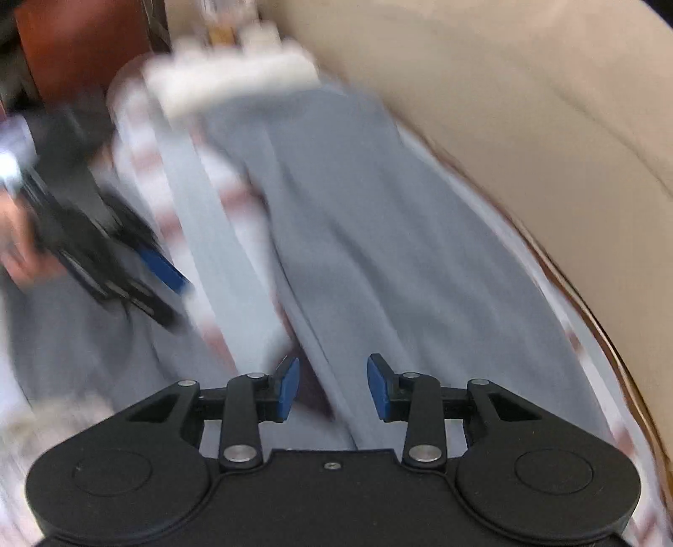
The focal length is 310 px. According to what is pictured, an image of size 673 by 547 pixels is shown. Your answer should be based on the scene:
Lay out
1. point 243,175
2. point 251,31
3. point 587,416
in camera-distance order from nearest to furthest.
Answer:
1. point 587,416
2. point 243,175
3. point 251,31

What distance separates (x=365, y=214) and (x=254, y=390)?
31.3 centimetres

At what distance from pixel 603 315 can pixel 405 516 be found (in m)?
0.463

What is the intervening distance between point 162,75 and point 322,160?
437 millimetres

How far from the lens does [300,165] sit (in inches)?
16.09

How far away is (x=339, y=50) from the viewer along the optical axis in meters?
0.542

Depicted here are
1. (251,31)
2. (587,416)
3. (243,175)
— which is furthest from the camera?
(251,31)

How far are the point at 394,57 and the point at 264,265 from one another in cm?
44.1

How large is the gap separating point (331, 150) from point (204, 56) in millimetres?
427

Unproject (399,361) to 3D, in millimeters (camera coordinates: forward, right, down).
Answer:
(286, 62, 64)

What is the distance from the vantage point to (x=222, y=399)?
0.279 feet

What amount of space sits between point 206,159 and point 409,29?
397 millimetres

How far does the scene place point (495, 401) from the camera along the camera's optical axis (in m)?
0.081

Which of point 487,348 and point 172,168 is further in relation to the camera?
point 172,168

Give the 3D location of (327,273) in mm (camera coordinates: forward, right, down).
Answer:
(329, -6, -19)

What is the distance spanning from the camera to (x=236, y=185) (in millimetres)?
398

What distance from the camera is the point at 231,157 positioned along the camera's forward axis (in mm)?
424

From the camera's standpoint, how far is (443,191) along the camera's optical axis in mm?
397

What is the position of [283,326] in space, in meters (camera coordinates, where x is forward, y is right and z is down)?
(0.302, -0.048, 0.033)

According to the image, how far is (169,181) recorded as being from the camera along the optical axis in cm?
41.5

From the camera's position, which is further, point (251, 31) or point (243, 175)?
point (251, 31)

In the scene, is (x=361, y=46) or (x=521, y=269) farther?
(x=361, y=46)

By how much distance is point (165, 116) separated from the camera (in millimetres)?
481
